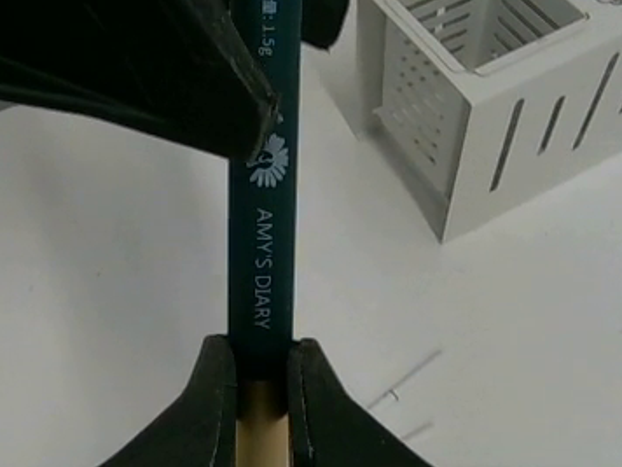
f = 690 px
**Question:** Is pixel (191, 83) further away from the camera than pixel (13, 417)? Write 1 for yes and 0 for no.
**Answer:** 0

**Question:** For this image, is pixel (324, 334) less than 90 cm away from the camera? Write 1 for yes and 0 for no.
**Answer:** 1

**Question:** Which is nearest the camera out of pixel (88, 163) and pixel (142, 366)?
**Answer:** Pixel (142, 366)

